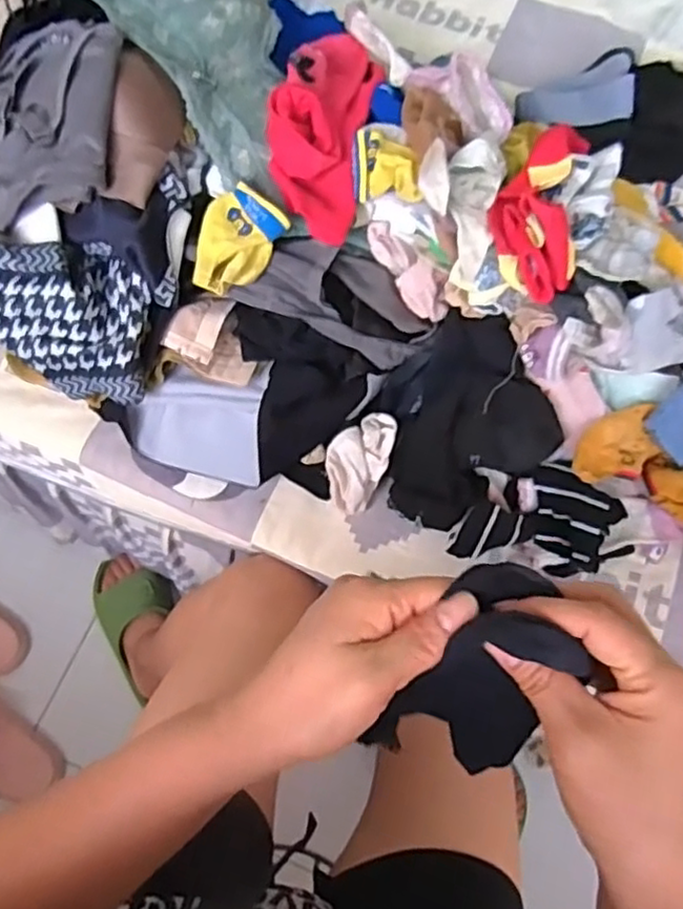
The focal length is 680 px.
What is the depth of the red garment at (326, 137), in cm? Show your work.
Endpoints: (348, 33), (308, 233)
True span ≈ 18.2 cm
Span in pixels = √((348 - 308)² + (233 - 33)²) = 204 px
Distance = focal length · true span / span in pixels = 680 · 18.2 / 204 = 60.7 cm
